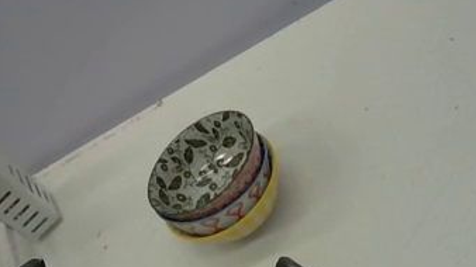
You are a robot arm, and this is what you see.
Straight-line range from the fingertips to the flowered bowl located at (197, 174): 39.6 cm.
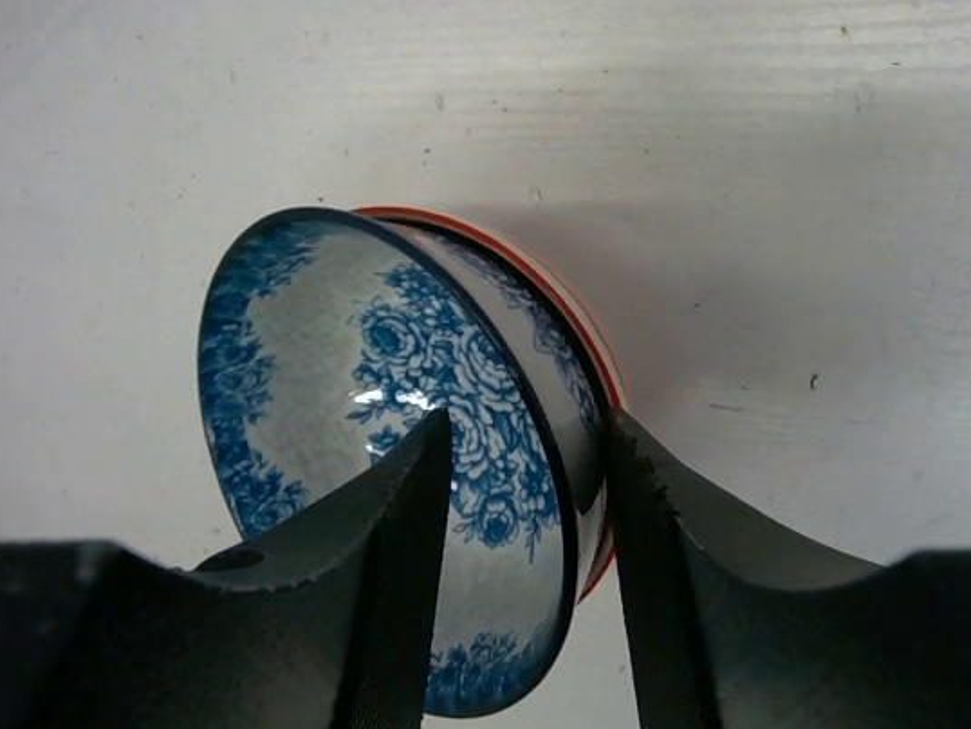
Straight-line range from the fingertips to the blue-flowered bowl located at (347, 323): 7.1 cm.
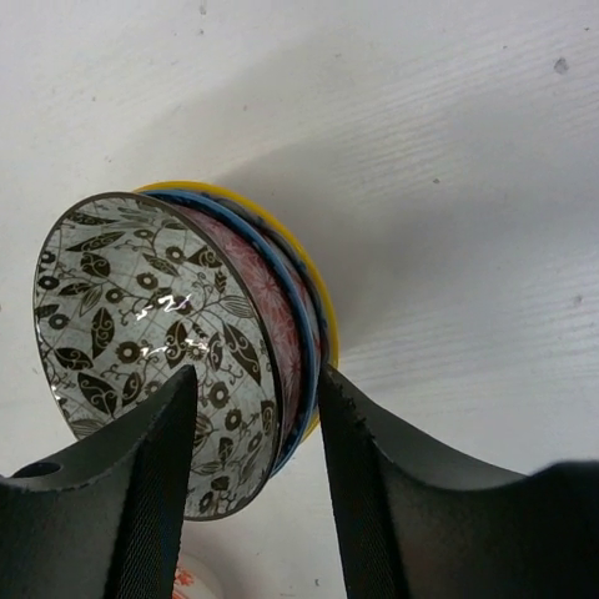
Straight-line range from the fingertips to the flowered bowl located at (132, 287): 7.4 cm.
